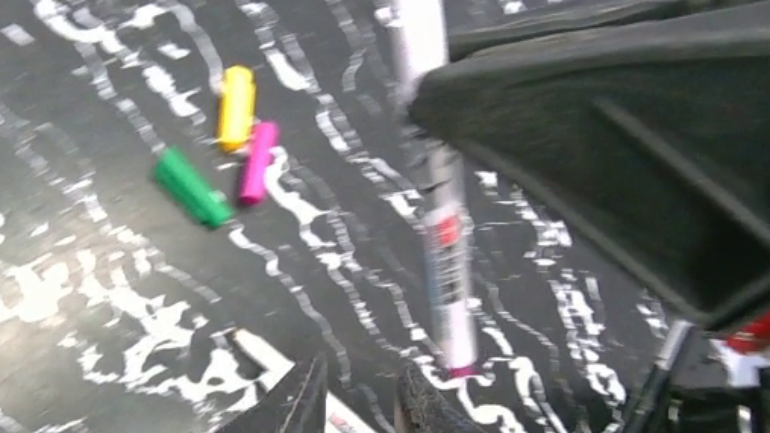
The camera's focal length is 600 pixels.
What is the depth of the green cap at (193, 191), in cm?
27.0
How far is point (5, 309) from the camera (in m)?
0.232
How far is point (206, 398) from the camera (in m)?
0.271
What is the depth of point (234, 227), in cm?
29.5
